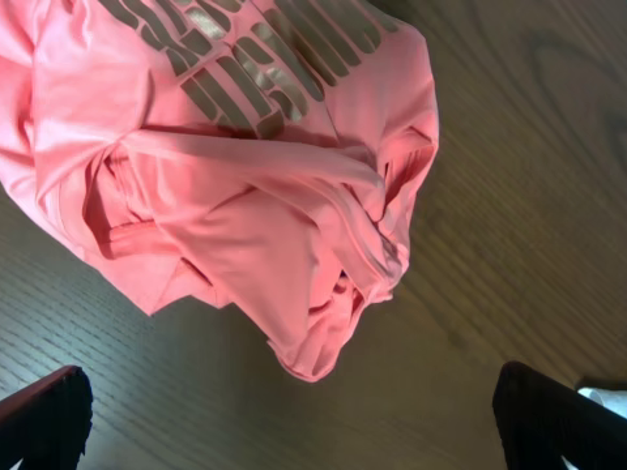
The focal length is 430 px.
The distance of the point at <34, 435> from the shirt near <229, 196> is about 21 cm.
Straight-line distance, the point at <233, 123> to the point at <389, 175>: 13 cm.
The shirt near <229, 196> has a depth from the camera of 27 cm.
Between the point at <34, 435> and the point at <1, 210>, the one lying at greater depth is the point at <1, 210>.
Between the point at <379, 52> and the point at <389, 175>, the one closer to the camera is the point at <379, 52>.
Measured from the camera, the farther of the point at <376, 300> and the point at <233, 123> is the point at <376, 300>.
